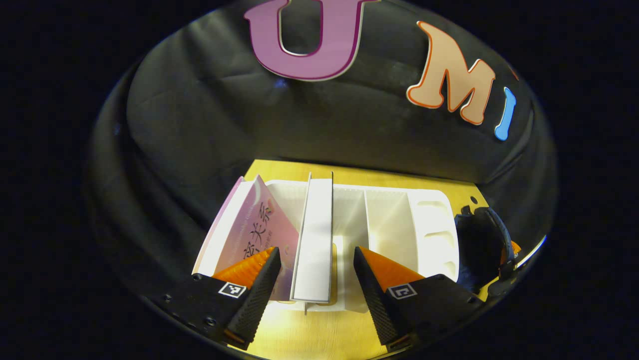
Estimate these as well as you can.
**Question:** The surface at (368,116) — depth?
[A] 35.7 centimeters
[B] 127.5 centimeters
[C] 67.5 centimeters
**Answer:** [A]

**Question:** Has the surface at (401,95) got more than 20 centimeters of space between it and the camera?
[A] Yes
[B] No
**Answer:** [A]

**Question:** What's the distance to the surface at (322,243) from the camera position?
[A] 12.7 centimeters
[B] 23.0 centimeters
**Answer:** [A]

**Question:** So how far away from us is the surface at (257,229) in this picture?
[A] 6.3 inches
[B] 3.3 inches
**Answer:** [A]

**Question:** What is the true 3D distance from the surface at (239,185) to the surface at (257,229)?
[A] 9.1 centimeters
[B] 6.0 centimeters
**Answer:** [B]

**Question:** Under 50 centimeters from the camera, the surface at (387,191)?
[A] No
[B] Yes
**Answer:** [B]

